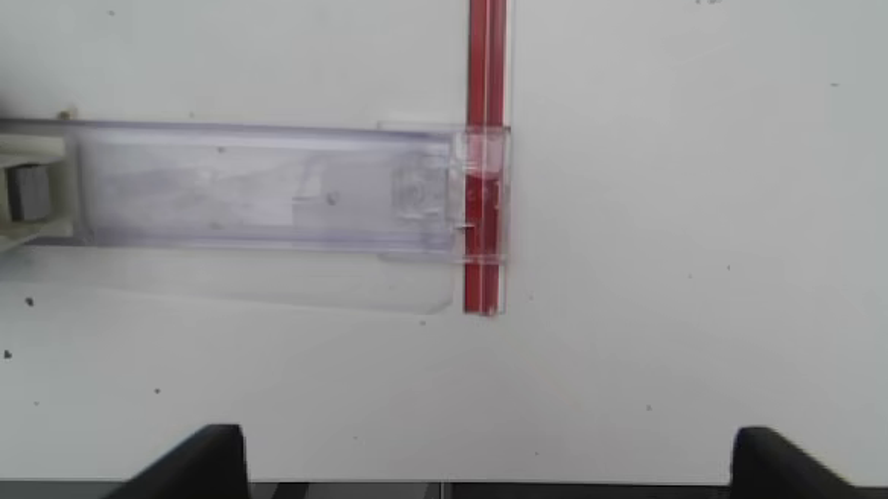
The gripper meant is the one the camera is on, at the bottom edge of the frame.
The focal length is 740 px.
In gripper-forward terms, how far away is the red strip located at (x=488, y=120) from the tips in inches? Answer in JSON.

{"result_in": 4.3}

how far up or down should you move the gripper, in its own frame, to line up on the red strip located at (x=488, y=120) in inches? Answer in JSON. Use signs: + is down.

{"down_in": -1.6}

